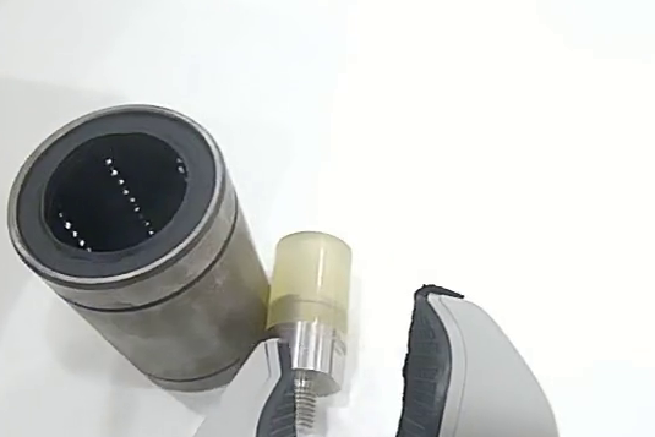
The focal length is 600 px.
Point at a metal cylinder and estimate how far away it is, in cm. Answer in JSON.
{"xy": [120, 207], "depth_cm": 15.6}
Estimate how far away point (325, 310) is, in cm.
17.3
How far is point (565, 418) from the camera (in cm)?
18.2
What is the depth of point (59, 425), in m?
0.188
